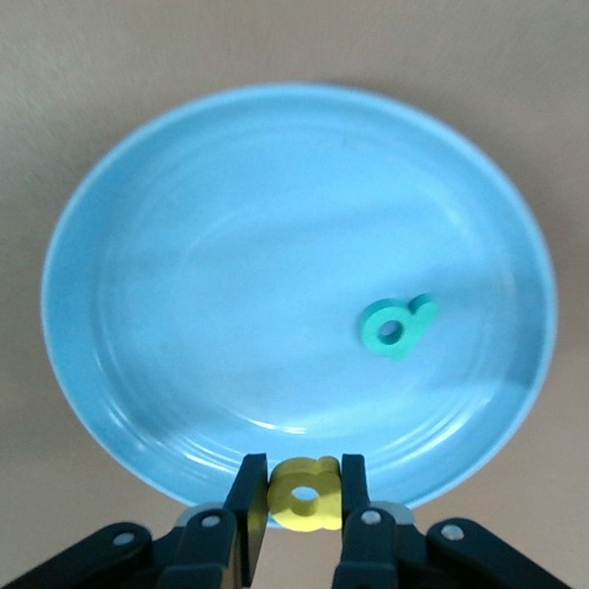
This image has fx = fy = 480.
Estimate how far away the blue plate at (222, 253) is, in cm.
17.6
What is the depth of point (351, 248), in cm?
18.9
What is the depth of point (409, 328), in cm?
19.9
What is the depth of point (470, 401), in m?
0.215
